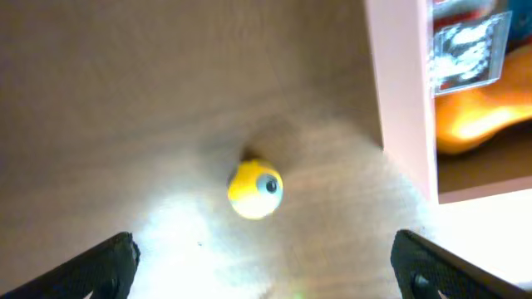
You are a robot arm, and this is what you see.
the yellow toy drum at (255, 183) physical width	54 millimetres.
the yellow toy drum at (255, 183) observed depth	261 millimetres.
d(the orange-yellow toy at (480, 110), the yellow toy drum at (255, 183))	195 millimetres.
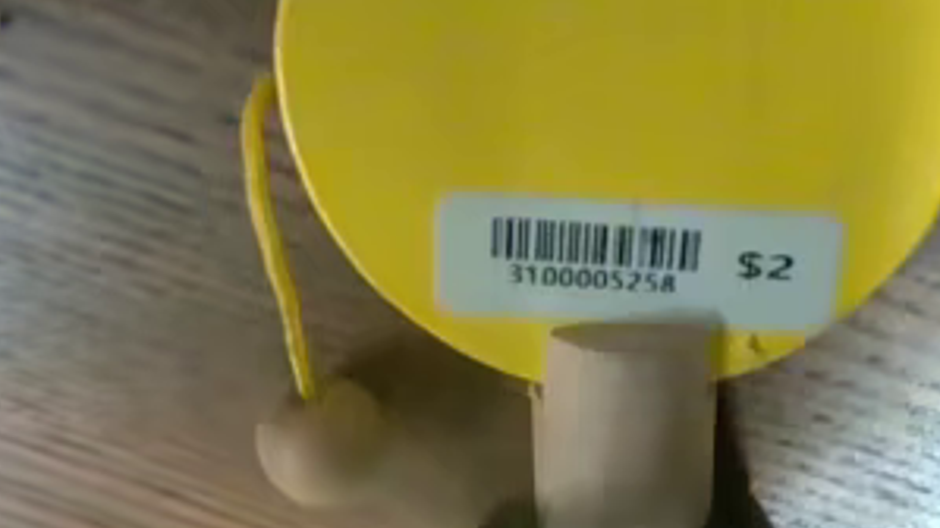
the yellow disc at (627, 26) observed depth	75 millimetres.
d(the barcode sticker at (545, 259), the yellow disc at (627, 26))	19 millimetres.
